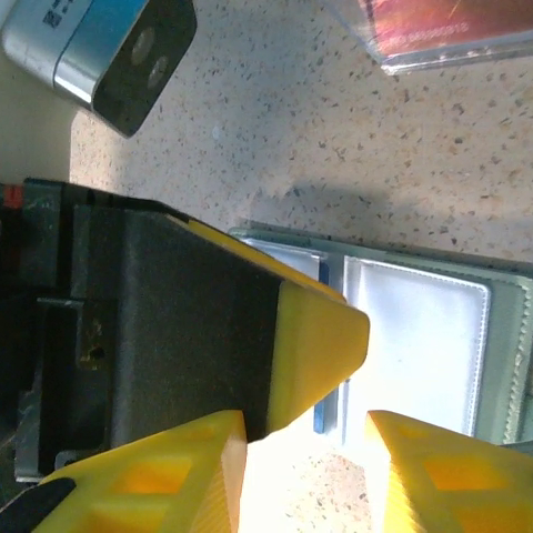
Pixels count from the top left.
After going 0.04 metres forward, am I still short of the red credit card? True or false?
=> True
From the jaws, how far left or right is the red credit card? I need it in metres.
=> right by 0.037
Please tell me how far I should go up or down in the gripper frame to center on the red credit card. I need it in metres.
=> up by 0.083
